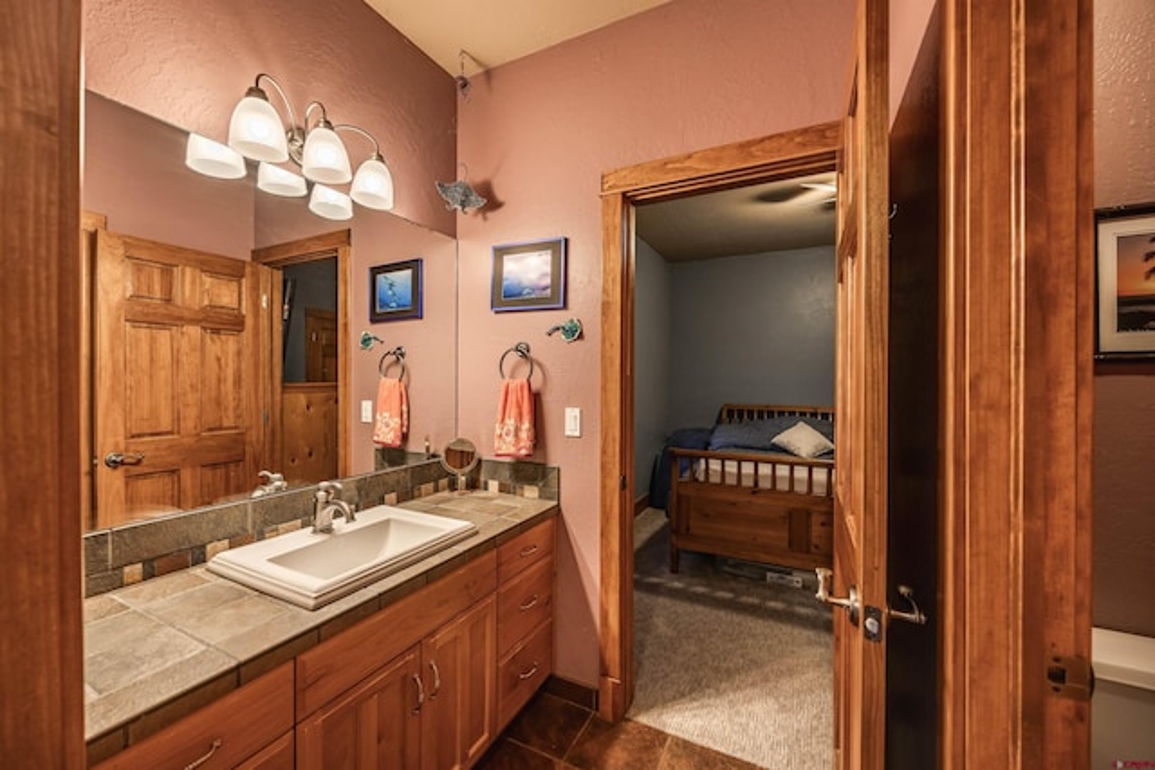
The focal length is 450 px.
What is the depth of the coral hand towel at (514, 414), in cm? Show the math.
Opposite edges: (514, 379), (514, 458)
Physical size: about 34.0 cm
Apparent size = 458 - 379 = 79 px
Distance = focal length * physical size / apparent size = 450 * 34.0 / 79 = 193.7 cm
